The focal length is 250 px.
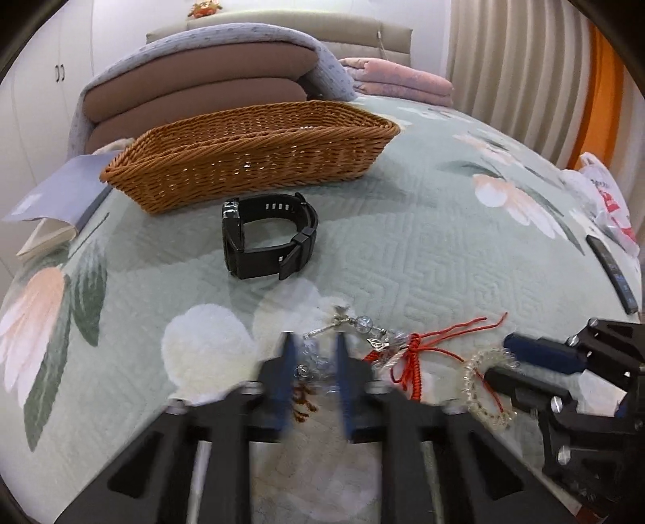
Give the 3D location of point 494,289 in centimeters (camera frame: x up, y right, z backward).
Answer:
(-1.0, 13.0, -15.0)

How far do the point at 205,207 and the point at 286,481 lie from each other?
218 millimetres

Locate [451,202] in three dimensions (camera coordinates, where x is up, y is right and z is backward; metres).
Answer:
(0.079, 0.143, -0.230)

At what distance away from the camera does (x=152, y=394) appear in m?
0.097

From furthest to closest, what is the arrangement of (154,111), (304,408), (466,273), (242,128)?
(154,111) > (242,128) > (466,273) > (304,408)

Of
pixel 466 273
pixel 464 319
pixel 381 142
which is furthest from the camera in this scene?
pixel 381 142

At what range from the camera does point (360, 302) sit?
0.144 metres

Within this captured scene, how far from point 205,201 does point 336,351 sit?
0.189m

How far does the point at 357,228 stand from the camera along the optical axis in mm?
188

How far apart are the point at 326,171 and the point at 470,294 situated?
0.167 metres

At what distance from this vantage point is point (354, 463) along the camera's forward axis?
8.4 centimetres

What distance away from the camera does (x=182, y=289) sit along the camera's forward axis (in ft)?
0.477

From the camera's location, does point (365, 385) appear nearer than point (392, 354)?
Yes

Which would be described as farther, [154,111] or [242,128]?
[154,111]

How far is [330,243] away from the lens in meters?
0.176

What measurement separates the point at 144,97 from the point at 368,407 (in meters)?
0.708

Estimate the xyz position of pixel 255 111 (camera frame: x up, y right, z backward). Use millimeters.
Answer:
(228, -86, -283)

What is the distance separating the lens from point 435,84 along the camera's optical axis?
3.170 ft

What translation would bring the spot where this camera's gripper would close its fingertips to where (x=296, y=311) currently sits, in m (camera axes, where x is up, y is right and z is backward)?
(0.015, -0.011, -0.008)

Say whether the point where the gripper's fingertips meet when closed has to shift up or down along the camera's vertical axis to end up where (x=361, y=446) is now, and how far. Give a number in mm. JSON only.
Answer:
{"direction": "down", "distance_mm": 40}

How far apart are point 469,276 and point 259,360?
0.495ft

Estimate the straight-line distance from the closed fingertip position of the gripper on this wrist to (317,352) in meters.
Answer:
0.011

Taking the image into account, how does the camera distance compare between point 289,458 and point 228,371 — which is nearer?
point 289,458

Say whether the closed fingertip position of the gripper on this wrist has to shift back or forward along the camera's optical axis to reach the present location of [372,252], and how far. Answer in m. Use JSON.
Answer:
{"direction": "forward", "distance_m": 0.040}

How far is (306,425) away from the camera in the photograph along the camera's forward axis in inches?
3.78

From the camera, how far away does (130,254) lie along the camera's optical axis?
0.166 meters

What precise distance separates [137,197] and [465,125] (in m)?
0.983
